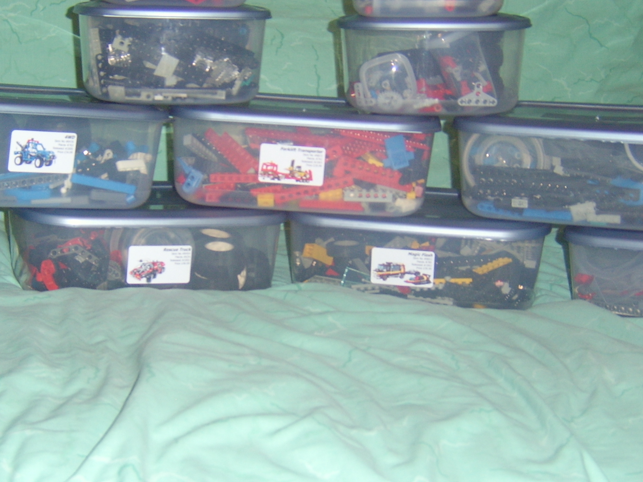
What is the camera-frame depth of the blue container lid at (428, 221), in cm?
108.6
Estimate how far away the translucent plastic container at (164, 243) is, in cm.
106.0
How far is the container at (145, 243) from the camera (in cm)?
106.0
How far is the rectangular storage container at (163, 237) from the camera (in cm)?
106.0
